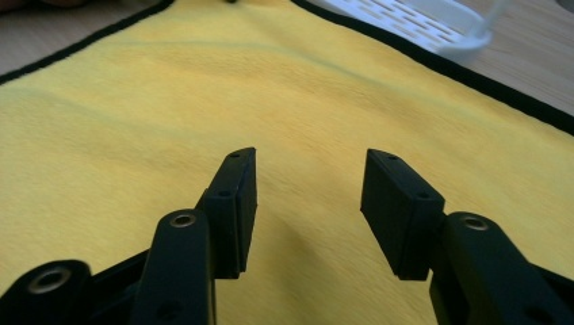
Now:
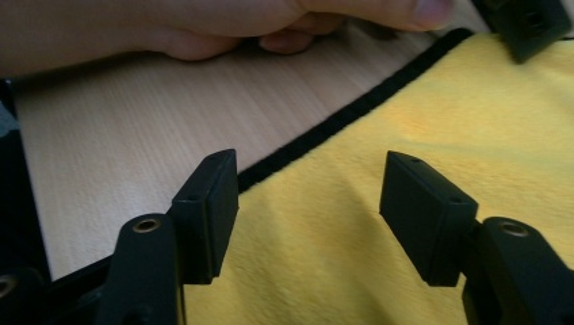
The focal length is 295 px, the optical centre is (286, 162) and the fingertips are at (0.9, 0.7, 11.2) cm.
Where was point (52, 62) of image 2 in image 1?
out of view
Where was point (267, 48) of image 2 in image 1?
[49, 1]
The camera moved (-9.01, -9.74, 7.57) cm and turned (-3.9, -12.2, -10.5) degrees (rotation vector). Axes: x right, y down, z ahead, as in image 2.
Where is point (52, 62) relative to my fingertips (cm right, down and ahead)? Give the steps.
In image 1: out of view, so can't triangulate
Estimated depth ≈ 13.8 cm
Right of the camera ≈ -11.1 cm
Down from the camera ≈ -4.7 cm
Offset = (right, down, depth) − fingertips = (-11.1, -4.7, 13.8) − (0.9, 0.7, 11.2) = (-12.0, -5.4, 2.6) cm
Is that point where the fingertips would close? no
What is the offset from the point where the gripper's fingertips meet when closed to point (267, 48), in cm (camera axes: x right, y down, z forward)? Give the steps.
In image 1: (49, 1)
Lens distortion: small
With the camera's turn undone = (49, 1) rotated by (3.9, 12.2, 10.5) degrees = (161, -36)
Parallax in x = 161 − 267 = -106 px
Pixels from centre = 161 − 286 = -125 px
Depth = (focal length × move right − pixels from centre × move ahead) / parallax = (295 × (-9.01) − (-125) × 7.57) / (-106) = (-2657.95 − (-946.25)) / (-106) = -1711.7 / (-106) = 16.1 cm
Right of the camera = (x − centre x) × depth / focal length = (267 − 286) × 16.1 / 295 = -1.0 cm
Down from the camera = (y − centre y) × depth / focal length = (48 − 162) × 16.1 / 295 = -6.2 cm
Offset = (right, down, depth) − fingertips = (-1.0, -6.2, 16.1) − (0.9, 0.7, 11.2) = (-1.9, -6.9, 4.9) cm
Is that point where the fingertips would close? no
